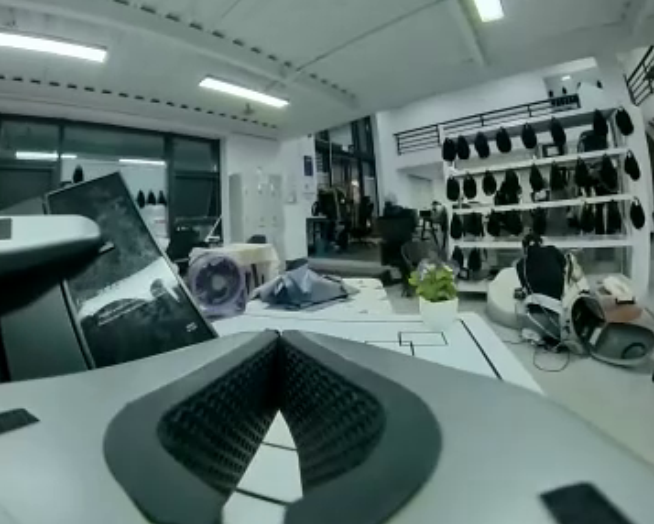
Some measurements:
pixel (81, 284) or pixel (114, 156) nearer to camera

pixel (81, 284)

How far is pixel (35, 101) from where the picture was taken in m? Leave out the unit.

1.99

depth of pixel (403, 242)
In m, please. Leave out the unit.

3.52

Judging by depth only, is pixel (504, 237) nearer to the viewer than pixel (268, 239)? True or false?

true

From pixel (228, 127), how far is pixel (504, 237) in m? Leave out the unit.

4.42

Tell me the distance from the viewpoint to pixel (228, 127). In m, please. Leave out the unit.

4.22

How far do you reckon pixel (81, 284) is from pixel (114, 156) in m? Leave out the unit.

4.49

